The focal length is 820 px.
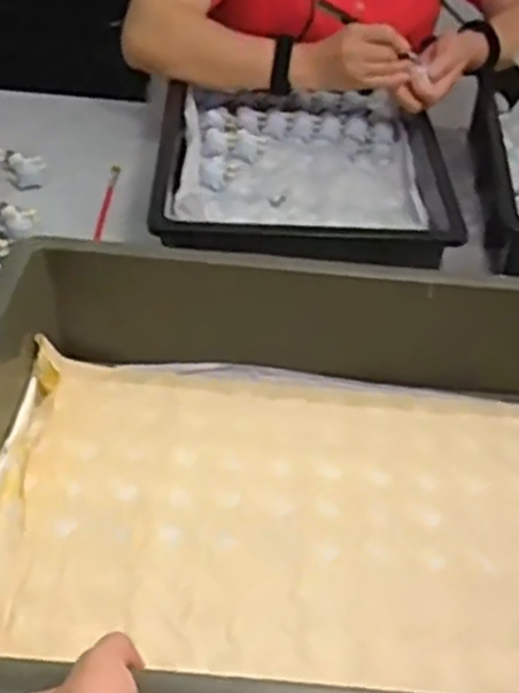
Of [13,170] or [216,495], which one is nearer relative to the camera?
[216,495]

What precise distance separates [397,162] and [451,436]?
44.5cm

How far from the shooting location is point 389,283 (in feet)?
2.295

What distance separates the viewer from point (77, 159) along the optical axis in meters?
1.050

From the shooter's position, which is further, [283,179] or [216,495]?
[283,179]

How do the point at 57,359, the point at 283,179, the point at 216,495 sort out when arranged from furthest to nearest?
the point at 283,179, the point at 57,359, the point at 216,495

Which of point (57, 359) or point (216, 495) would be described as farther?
point (57, 359)

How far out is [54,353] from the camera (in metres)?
0.722

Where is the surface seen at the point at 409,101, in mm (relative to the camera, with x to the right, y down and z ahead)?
(175, -281, 980)

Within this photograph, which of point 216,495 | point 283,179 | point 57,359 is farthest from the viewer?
point 283,179

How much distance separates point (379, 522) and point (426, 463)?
0.073m

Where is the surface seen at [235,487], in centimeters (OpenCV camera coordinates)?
(-1.9, 11.6, 66.2)

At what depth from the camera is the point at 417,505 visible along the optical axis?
64.8 cm

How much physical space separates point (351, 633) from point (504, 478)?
0.206 m

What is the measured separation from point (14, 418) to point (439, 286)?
369mm

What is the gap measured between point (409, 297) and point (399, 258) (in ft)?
0.243

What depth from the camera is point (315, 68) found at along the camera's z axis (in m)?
1.079

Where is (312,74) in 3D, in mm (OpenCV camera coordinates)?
(71, -352, 1109)

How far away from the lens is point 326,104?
3.700 ft

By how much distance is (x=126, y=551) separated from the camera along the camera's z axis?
0.606 metres

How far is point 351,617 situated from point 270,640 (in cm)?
6.1

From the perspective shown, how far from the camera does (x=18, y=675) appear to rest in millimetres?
400

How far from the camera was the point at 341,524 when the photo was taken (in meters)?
0.632
